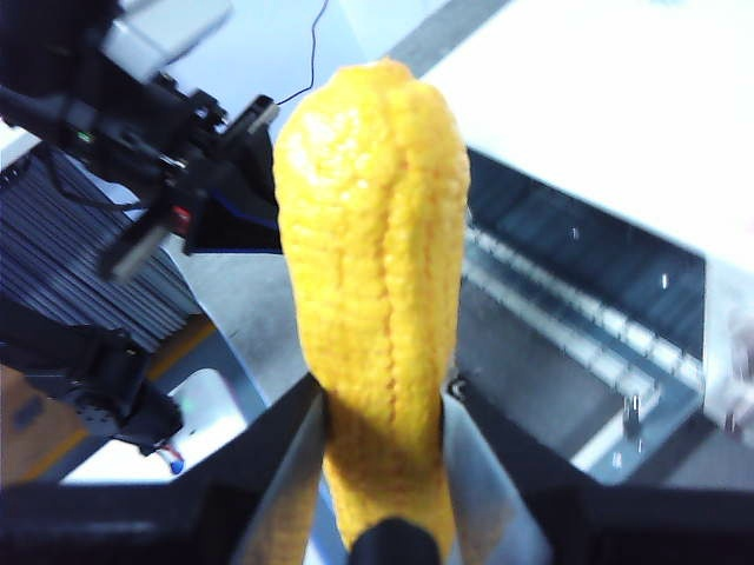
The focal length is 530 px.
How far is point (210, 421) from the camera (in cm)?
62.5
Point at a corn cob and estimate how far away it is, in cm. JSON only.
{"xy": [371, 277], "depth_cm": 10.0}
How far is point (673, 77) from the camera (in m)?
0.350
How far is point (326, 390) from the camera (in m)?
0.115
